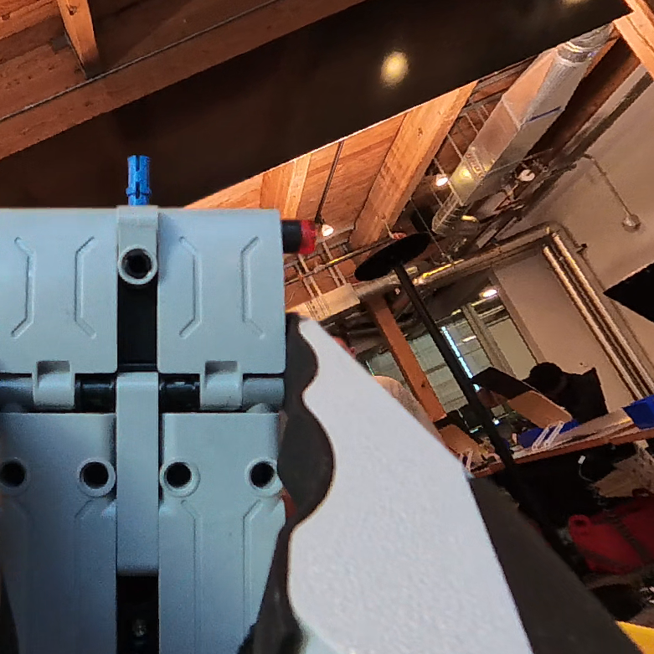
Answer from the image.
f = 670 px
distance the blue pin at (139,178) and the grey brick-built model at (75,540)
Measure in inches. 3
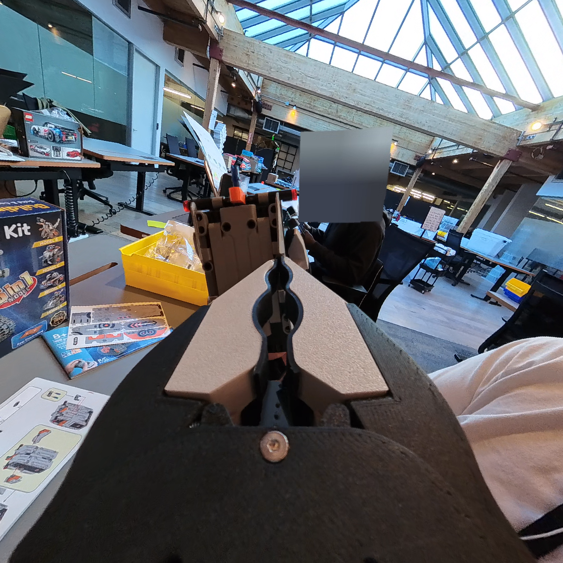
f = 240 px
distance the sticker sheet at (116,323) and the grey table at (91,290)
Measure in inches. 6
